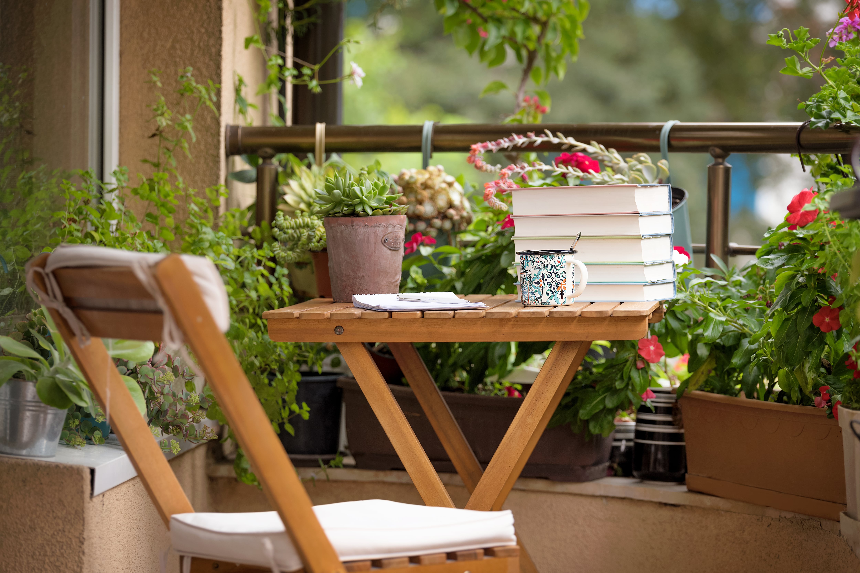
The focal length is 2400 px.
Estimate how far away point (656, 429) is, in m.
3.93
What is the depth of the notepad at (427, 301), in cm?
345.6
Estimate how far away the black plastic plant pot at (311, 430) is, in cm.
406.4
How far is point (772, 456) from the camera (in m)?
3.76
